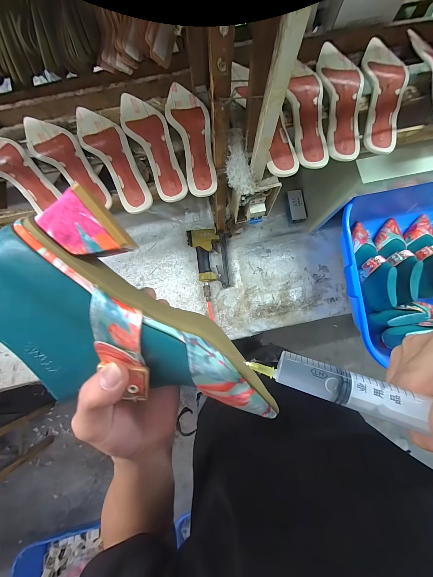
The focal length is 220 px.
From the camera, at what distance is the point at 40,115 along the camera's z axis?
477mm

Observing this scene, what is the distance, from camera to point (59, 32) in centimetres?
42.2

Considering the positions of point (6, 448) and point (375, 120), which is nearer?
point (375, 120)

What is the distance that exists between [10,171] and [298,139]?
1.810 feet

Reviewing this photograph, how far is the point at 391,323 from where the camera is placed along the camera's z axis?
0.581 m

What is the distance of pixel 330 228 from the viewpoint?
71.3 centimetres

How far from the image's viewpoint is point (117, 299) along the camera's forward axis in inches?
5.92

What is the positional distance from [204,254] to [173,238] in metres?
0.125

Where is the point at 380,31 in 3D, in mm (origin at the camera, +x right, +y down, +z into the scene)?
(338, -528, 448)

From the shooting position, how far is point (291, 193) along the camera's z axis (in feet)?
2.371

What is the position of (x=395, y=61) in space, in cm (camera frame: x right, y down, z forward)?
(34.6, -43.9, 42.1)

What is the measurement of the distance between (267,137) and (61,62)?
1.499ft

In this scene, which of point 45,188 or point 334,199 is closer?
point 45,188

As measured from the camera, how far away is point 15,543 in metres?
1.116

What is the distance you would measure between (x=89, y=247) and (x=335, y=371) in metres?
0.179

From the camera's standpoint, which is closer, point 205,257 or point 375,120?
point 375,120

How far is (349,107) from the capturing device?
414mm

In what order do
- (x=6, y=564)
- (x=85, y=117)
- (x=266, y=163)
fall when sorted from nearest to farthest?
(x=266, y=163)
(x=85, y=117)
(x=6, y=564)

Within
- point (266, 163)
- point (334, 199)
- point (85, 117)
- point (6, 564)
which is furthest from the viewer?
point (6, 564)

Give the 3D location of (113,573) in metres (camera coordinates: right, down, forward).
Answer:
(-0.109, 0.301, 0.230)

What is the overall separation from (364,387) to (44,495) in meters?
1.802

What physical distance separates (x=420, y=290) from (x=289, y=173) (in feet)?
1.682

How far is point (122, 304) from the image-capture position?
0.494 feet
